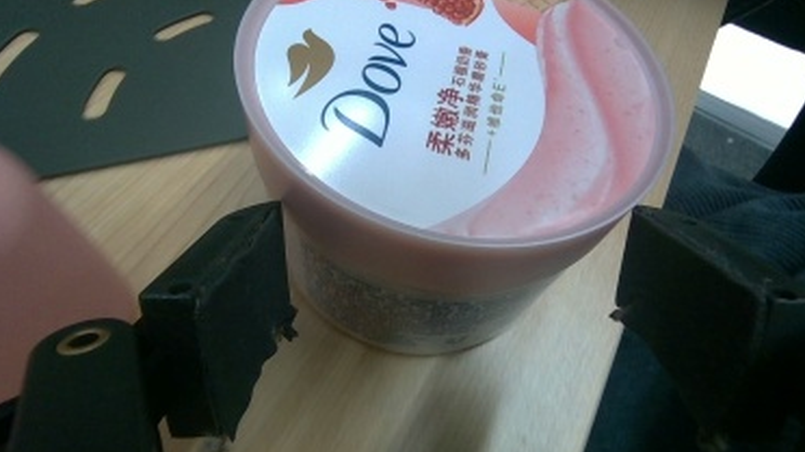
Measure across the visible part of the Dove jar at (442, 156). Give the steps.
True size: about 7.8 cm
Opposite edges: (256, 156), (665, 156)
Size in pixels = 665 - 256 = 409 px
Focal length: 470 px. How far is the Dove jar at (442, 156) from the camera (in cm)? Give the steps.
Distance = focal length * true size / size in pixels = 470 * 7.8 / 409 = 9.0 cm
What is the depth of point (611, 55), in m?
0.101
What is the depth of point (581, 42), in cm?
10.3
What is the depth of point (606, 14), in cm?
10.9
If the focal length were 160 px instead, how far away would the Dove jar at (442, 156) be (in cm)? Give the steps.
Distance = focal length * true size / size in pixels = 160 * 7.8 / 409 = 3.1 cm
